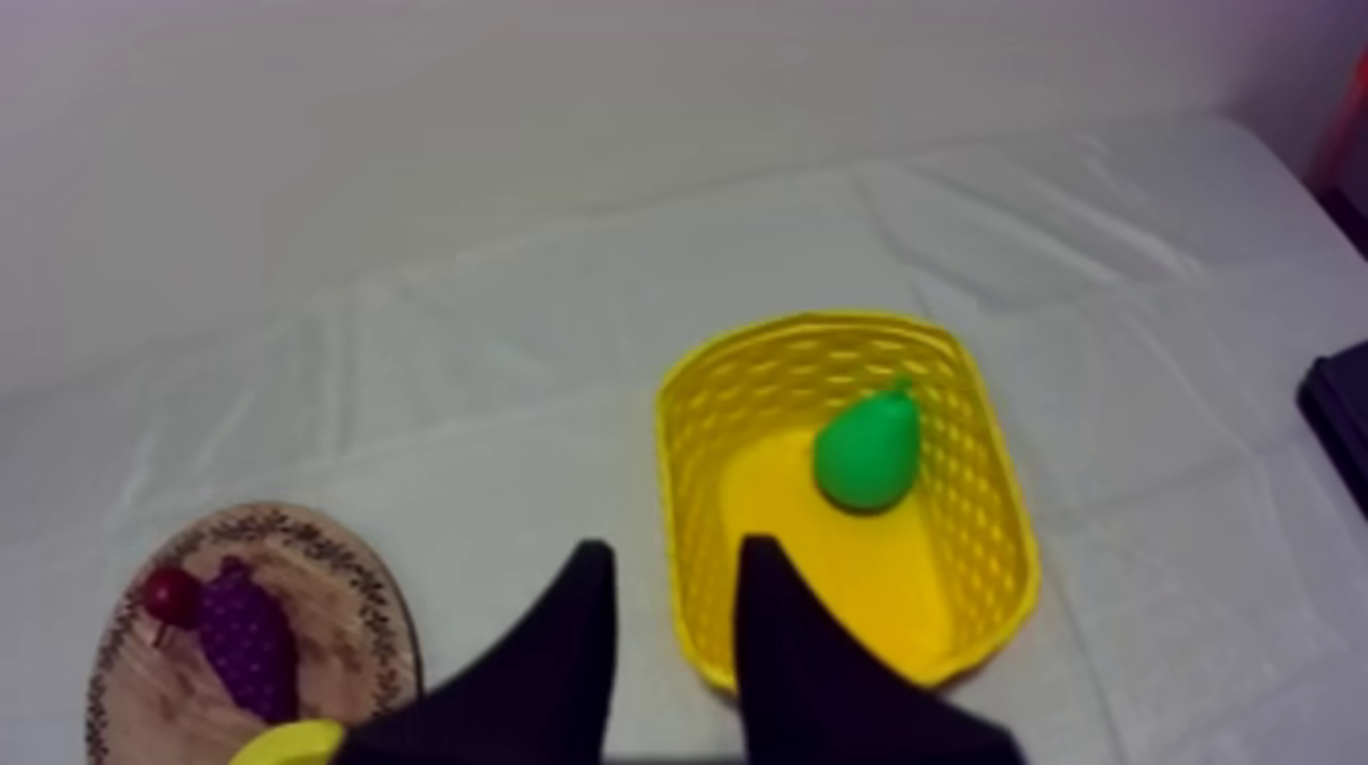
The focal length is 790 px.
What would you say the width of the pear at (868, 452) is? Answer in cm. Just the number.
6.3
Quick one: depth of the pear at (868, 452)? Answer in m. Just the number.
0.448
